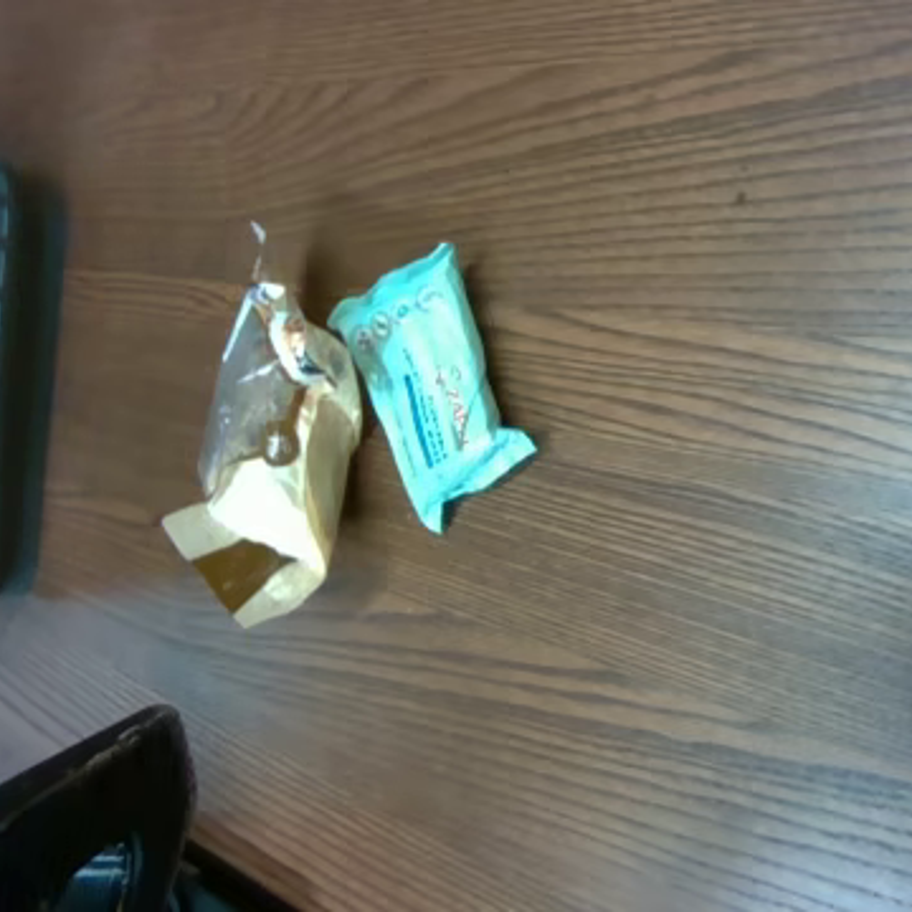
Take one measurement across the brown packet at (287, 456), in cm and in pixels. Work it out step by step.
Actual size ≈ 7.2 cm
Edge pixels: (209, 428), (345, 477)
Size in the image = √((345 − 209)² + (477 − 428)²) = 145 px
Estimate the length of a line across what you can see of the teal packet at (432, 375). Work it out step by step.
Actual size ≈ 12.0 cm
Edge pixels: (386, 276), (484, 487)
Size in the image = √((484 − 386)² + (487 − 276)²) = 233 px
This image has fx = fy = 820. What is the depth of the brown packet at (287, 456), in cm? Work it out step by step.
Distance = focal length × actual size ÷ size in the image = 820 × 7.2 ÷ 145 = 40.7 cm
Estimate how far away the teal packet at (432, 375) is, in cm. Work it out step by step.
Distance = focal length × actual size ÷ size in the image = 820 × 12.0 ÷ 233 = 42.2 cm
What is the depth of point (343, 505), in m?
0.47
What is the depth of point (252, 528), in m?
0.42
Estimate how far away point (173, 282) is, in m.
0.56
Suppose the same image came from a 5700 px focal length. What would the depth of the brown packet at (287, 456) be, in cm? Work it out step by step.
Distance = focal length × actual size ÷ size in the image = 5700 × 7.2 ÷ 145 = 283.0 cm
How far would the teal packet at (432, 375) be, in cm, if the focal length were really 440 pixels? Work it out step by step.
Distance = focal length × actual size ÷ size in the image = 440 × 12.0 ÷ 233 = 22.7 cm
